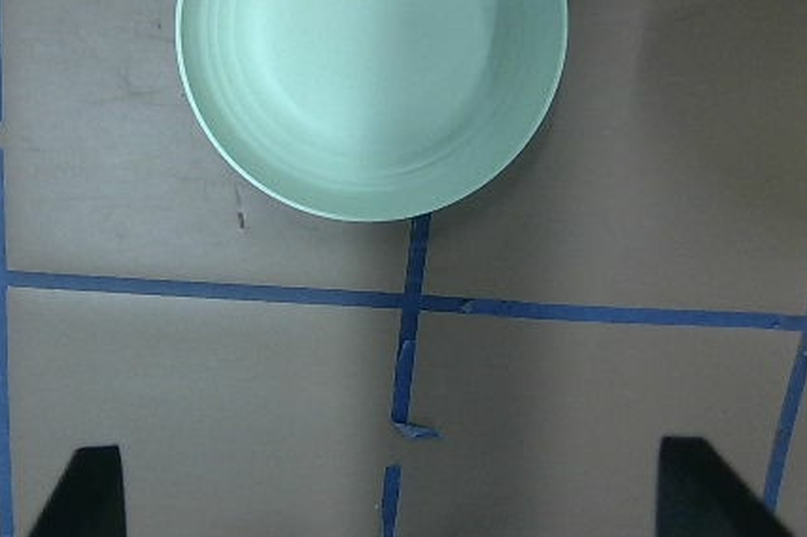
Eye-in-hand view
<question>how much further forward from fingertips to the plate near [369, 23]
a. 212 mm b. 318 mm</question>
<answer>b</answer>
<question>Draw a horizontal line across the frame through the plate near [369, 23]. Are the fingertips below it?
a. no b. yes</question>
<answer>b</answer>
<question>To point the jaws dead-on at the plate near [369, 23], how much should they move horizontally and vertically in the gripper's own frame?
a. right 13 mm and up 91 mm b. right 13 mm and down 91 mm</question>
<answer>a</answer>
